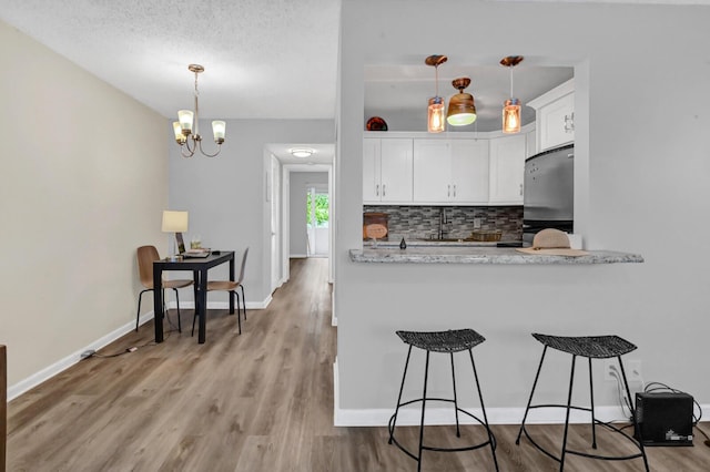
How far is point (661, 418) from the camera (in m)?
2.145
